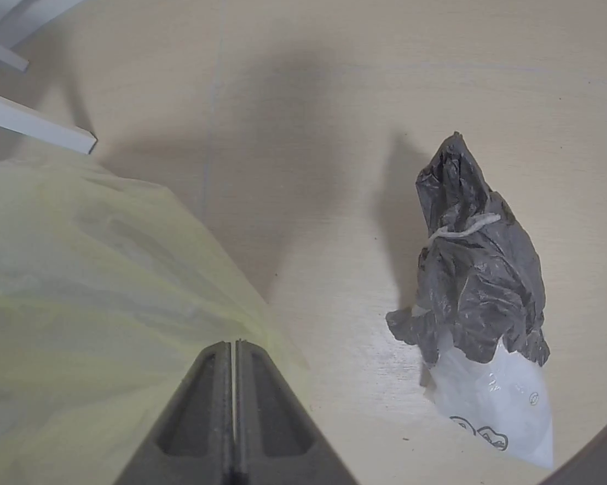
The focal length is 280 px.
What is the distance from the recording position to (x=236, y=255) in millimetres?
265

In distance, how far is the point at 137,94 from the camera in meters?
0.28

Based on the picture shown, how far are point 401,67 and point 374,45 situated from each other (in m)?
0.03

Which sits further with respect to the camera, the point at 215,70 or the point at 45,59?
the point at 45,59

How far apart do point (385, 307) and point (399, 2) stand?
29.0 centimetres

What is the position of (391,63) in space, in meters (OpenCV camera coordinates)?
(0.089, -0.159, 0.232)

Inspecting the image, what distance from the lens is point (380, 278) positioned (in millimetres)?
242

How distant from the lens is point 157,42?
0.899 feet

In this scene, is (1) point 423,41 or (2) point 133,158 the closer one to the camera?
(1) point 423,41

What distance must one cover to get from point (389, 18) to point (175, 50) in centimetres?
24.8

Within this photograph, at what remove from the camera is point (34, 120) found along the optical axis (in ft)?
0.65

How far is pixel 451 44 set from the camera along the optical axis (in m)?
0.22

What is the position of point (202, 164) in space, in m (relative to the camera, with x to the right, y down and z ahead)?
(-0.100, -0.078, 0.267)

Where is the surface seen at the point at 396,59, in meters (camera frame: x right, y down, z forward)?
(0.094, -0.163, 0.232)

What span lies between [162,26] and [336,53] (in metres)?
0.24

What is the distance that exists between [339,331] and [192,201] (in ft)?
0.61

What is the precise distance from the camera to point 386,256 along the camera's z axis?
24.1 centimetres

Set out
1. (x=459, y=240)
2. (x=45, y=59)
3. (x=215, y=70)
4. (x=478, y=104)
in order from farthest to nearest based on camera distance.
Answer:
1. (x=45, y=59)
2. (x=215, y=70)
3. (x=478, y=104)
4. (x=459, y=240)

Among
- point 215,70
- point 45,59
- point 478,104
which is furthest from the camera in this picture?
point 45,59

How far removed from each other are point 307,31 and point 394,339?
298mm

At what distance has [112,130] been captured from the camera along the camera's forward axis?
0.29m

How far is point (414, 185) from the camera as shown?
0.23 meters

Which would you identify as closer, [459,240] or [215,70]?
[459,240]
